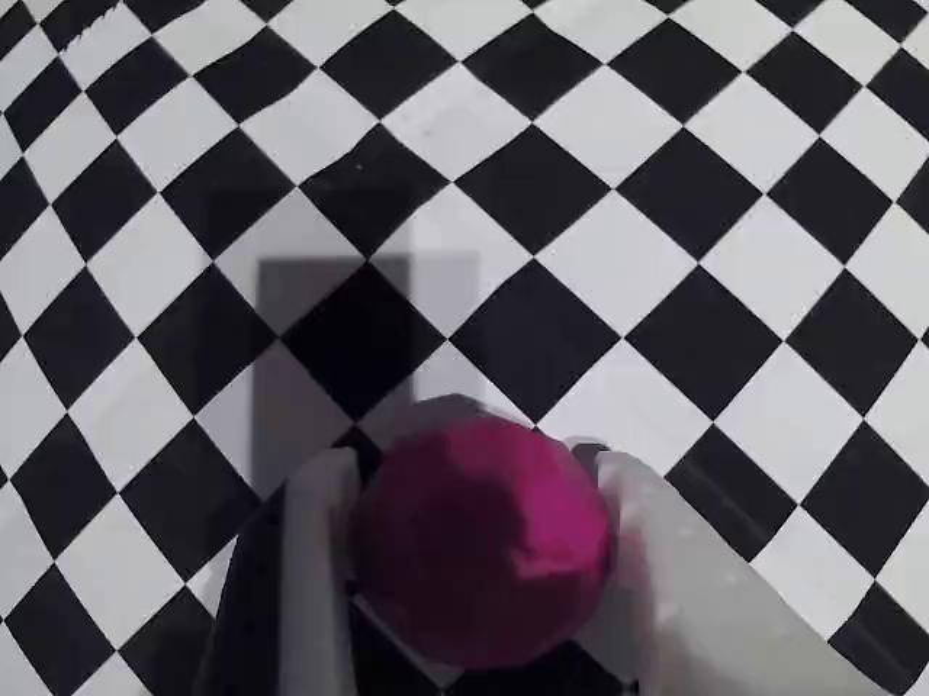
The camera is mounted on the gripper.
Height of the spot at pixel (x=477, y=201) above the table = 0 centimetres
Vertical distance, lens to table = 12 centimetres
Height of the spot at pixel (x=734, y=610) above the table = 4 centimetres
